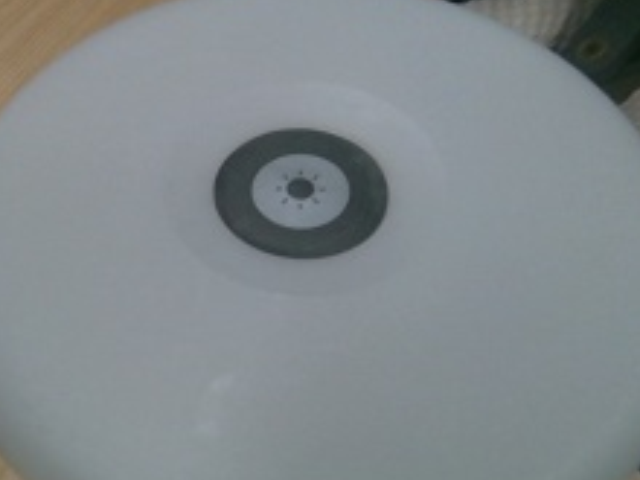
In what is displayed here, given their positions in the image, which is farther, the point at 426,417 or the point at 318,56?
the point at 318,56

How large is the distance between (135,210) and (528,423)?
0.043 m

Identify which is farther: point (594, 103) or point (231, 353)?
point (594, 103)

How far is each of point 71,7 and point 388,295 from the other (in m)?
0.277

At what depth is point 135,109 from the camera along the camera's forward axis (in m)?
0.072

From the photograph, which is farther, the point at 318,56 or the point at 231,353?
the point at 318,56

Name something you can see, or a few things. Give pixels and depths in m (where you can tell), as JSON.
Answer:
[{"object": "cup", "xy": [318, 312], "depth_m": 0.062}, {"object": "small grey ring", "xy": [301, 190]}]

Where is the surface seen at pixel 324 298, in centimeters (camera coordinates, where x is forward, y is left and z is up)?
(6.3, 0.0, -0.6)

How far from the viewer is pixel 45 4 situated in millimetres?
285

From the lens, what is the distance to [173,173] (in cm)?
6.8

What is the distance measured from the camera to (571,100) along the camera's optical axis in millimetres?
79

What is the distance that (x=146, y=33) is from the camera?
0.258 feet

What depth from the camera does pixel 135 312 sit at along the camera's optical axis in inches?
2.35

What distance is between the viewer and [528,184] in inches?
2.86

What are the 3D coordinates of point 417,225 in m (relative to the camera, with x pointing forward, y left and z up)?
(0.069, -0.010, 0.002)

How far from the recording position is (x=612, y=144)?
0.077m
